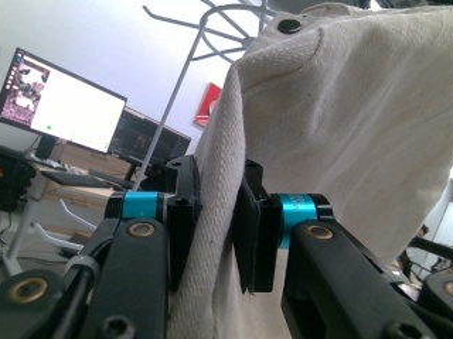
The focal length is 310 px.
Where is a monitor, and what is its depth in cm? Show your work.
Pixel: (51, 103)
Opposite edges: (2, 89), (111, 140)
Apparent size = √((111 - 2)² + (140 - 89)²) = 120 px
Real size ≈ 60.1 cm
Distance = focal length × real size / apparent size = 310 × 60.1 / 120 = 155.3 cm
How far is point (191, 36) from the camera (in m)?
3.254
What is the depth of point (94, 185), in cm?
157.1
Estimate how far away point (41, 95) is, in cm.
155.5
